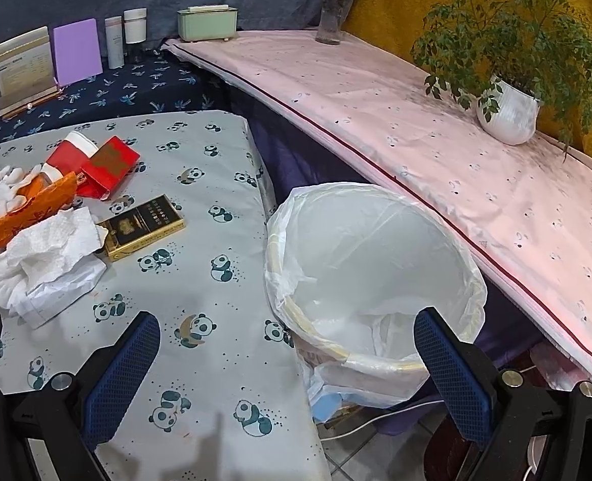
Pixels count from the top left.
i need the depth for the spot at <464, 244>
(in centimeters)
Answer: approx. 34.7 cm
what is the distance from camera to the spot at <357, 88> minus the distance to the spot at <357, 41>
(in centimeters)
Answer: approx. -42.8 cm
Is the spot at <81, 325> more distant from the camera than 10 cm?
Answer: yes
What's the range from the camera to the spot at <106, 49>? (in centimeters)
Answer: approx. 77.6 cm
